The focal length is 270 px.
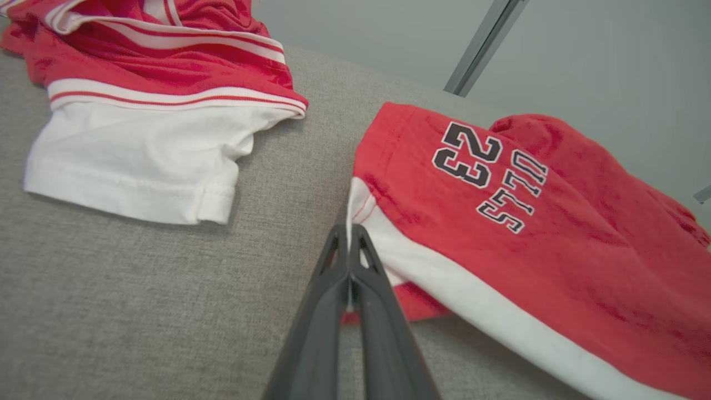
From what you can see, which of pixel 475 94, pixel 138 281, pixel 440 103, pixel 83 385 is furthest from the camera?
pixel 475 94

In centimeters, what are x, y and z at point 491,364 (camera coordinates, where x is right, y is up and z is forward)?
(6.7, -7.5, 13.3)

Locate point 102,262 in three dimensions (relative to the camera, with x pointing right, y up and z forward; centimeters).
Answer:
(-10.5, -2.1, 10.9)

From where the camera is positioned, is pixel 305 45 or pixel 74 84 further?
pixel 305 45

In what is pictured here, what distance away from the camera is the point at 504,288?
12.2 centimetres

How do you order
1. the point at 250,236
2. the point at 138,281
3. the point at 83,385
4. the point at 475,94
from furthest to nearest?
the point at 475,94
the point at 250,236
the point at 138,281
the point at 83,385

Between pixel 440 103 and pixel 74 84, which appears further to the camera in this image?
pixel 440 103

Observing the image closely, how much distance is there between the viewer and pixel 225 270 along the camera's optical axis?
0.399 ft

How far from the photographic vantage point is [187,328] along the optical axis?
105 mm

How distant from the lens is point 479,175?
0.147 m

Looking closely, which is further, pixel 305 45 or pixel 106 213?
pixel 305 45

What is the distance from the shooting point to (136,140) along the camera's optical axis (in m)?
0.118

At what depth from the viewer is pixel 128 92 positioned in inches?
6.31

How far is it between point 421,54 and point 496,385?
0.628m

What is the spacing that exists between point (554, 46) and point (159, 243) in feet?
2.561

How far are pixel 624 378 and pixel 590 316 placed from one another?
1.22 inches

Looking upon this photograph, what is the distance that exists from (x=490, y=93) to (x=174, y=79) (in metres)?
0.690

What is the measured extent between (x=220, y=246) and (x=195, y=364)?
0.162ft

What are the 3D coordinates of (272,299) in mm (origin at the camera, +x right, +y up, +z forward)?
(-37, -38, 120)

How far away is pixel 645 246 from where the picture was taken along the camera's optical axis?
16.3cm

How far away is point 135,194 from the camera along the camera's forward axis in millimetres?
116

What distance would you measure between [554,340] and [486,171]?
0.286ft

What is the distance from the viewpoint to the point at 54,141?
0.402ft
